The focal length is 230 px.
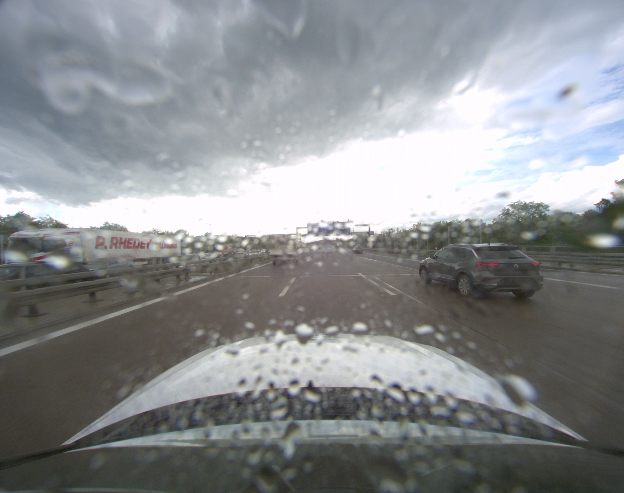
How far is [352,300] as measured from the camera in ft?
20.9

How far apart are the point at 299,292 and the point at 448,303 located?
165 inches

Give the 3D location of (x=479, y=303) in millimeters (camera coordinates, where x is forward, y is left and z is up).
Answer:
(5843, -4092, -1431)

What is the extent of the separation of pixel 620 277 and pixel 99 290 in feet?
62.9

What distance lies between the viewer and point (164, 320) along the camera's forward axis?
195 inches

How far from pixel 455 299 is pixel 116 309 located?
8.73 m

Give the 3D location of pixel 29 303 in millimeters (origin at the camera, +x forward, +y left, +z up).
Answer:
(4843, 5942, -1189)

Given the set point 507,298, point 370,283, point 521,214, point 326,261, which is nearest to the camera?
point 507,298

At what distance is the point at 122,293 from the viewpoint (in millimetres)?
7402

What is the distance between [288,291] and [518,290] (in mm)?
5874

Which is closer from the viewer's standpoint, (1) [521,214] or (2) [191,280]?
(2) [191,280]

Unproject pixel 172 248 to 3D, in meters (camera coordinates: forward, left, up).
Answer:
(31.23, 19.19, -0.39)

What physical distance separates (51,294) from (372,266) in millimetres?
15312

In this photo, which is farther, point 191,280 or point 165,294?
point 191,280

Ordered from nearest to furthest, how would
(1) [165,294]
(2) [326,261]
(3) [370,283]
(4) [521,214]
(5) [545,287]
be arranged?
(5) [545,287] → (1) [165,294] → (3) [370,283] → (2) [326,261] → (4) [521,214]

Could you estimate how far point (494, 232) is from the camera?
61.1 meters

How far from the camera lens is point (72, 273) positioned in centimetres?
598

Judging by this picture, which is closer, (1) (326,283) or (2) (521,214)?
(1) (326,283)

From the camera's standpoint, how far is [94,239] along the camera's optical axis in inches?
796

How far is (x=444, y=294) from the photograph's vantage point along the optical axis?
6902 millimetres

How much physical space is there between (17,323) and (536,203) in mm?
76400

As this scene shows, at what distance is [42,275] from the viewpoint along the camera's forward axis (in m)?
5.37

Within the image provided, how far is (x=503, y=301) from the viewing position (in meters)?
5.25
